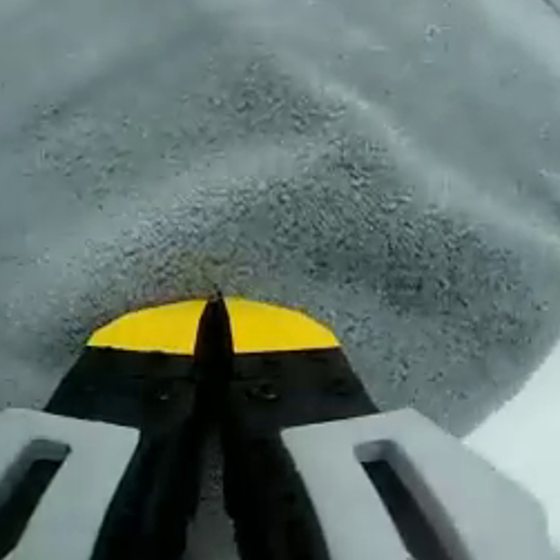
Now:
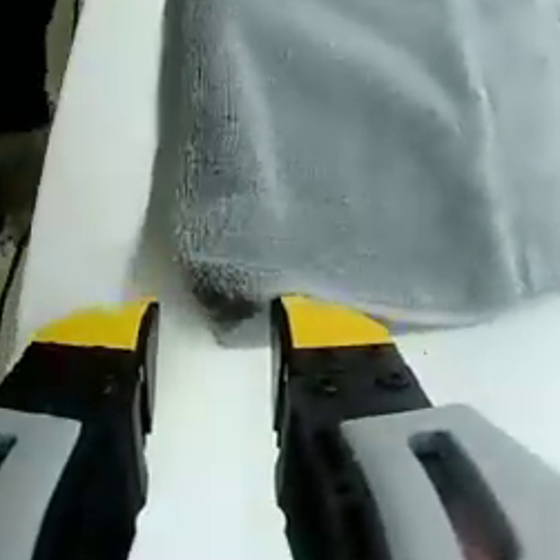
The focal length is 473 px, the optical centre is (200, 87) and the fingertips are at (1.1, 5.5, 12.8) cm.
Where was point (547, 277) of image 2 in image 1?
out of view
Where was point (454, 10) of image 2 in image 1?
[234, 16]
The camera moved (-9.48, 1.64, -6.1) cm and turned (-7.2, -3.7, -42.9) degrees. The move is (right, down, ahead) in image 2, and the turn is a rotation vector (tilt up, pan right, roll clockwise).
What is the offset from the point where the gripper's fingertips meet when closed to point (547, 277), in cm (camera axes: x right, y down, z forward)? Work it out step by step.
Match in image 1: out of view, so can't triangulate
Estimated depth ≈ 20.1 cm
Right of the camera ≈ 19.9 cm
Down from the camera ≈ 10.9 cm
From the fingertips = (right, down, depth) - fingertips = (19.9, 10.9, 20.1) - (1.1, 5.5, 12.8) = (18.8, 5.4, 7.3) cm
If I closed now, would that point be between the fingertips? no
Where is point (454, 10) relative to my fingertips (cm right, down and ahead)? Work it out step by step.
Match in image 1: (234, 16)
Lens distortion: too large to triangulate
Estimated depth ≈ 23.6 cm
Right of the camera ≈ 14.2 cm
Down from the camera ≈ -4.4 cm
From the fingertips = (right, down, depth) - fingertips = (14.2, -4.4, 23.6) - (1.1, 5.5, 12.8) = (13.1, -9.9, 10.8) cm
If I closed now, would that point be between the fingertips? no
